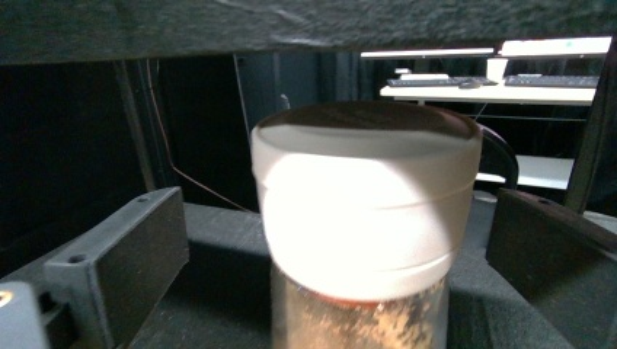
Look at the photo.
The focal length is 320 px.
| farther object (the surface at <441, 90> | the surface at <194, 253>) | The surface at <441, 90> |
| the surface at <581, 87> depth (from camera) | 1.175m |
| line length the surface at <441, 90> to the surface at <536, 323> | 1.114m |
